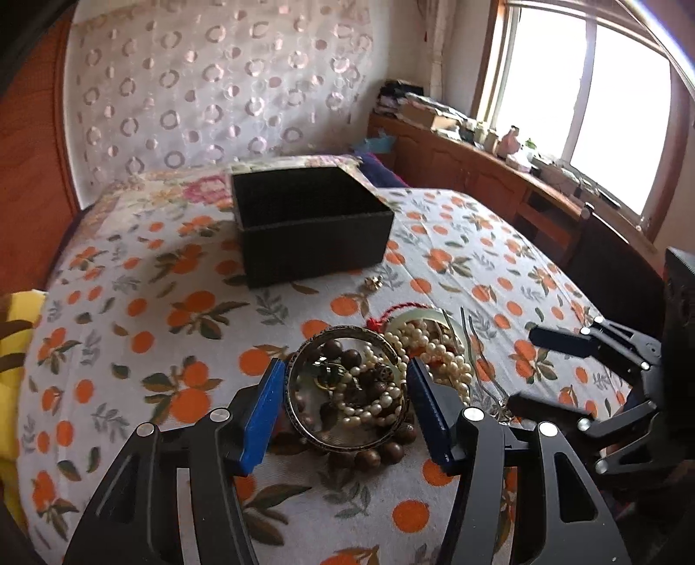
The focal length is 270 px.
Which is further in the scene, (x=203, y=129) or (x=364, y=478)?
(x=203, y=129)

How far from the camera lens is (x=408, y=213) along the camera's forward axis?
351 mm

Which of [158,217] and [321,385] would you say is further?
[158,217]

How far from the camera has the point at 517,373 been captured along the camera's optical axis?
182 millimetres

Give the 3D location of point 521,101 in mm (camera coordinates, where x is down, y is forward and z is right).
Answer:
(-1375, 1200, 1229)

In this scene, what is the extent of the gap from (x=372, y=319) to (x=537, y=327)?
129mm

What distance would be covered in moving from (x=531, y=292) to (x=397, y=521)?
0.28 meters

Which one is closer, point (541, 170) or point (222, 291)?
point (222, 291)

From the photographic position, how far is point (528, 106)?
1165 millimetres

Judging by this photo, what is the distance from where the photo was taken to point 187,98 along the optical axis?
1217 mm

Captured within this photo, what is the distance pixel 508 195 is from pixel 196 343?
4.777ft

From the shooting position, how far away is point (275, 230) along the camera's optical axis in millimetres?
180

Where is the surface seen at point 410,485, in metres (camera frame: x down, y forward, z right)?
(0.106, 0.119, 0.035)

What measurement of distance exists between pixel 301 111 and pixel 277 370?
2.16 m

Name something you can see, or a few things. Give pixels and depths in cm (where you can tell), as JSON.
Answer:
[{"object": "pearl necklace", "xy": [439, 348]}, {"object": "yellow cloth", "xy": [13, 330]}, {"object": "open black box", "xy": [313, 230], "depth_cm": 19.3}, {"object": "small gold earring", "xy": [372, 283], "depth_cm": 22.8}, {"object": "wooden sideboard", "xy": [500, 183], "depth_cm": 115.1}, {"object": "metal bangle", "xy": [300, 370]}]

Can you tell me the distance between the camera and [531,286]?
0.27 metres

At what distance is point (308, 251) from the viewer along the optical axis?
8.08 inches

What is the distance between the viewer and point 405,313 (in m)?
0.20
